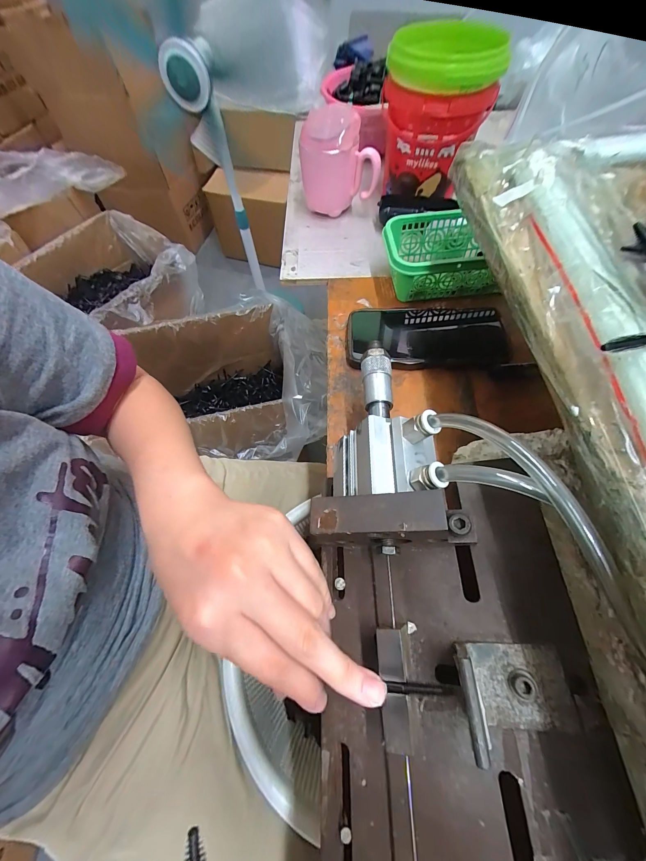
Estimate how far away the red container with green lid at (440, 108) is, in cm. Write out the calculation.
Endpoints: (446, 19), (446, 197)
Actual span ≈ 22.3 cm
Span in the image = 197 - 19 = 178 px
Focal length ≈ 300 px
Depth = focal length · actual span / span in the image = 300 · 22.3 / 178 = 37.6 cm
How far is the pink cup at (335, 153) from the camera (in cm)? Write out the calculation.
Endpoints: (338, 102), (338, 217)
Actual span ≈ 16.1 cm
Span in the image = 217 - 102 = 115 px
Depth = focal length · actual span / span in the image = 300 · 16.1 / 115 = 42.0 cm
